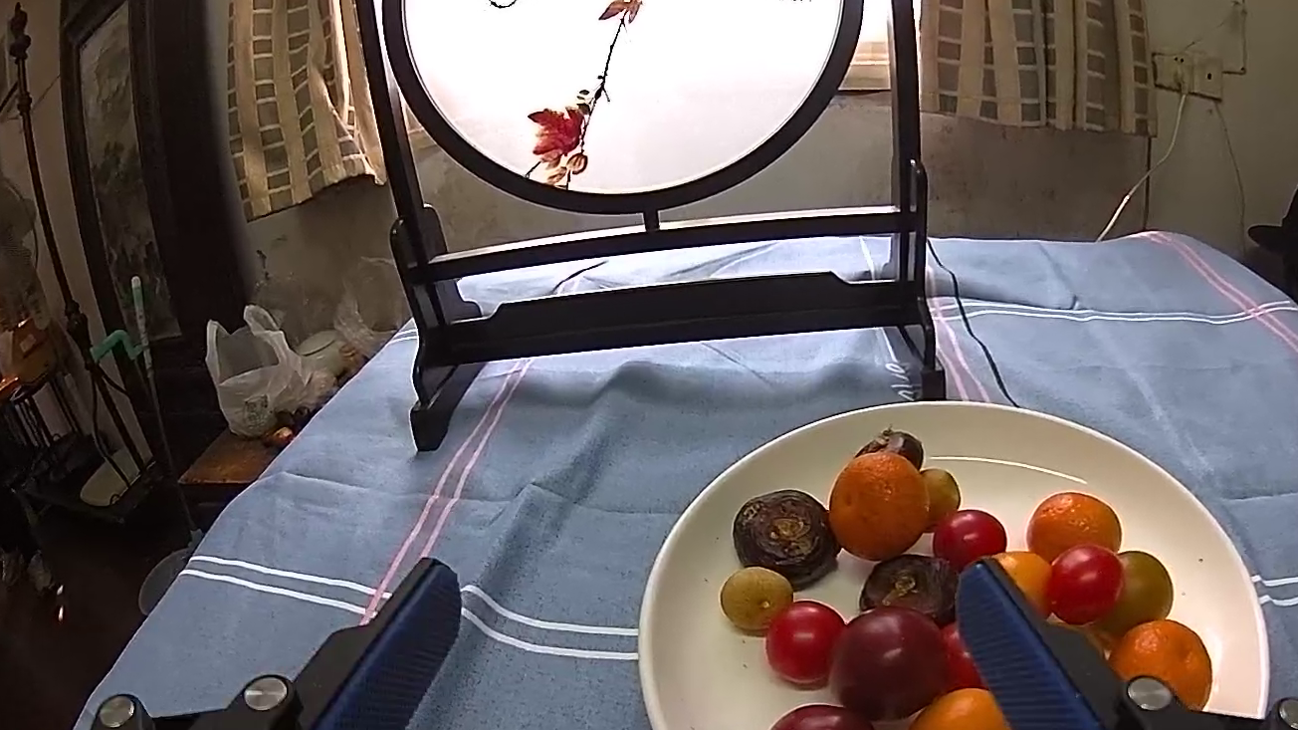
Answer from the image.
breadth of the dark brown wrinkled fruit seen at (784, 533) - 4.0 cm
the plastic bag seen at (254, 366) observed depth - 93.6 cm
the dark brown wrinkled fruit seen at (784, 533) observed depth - 24.7 cm
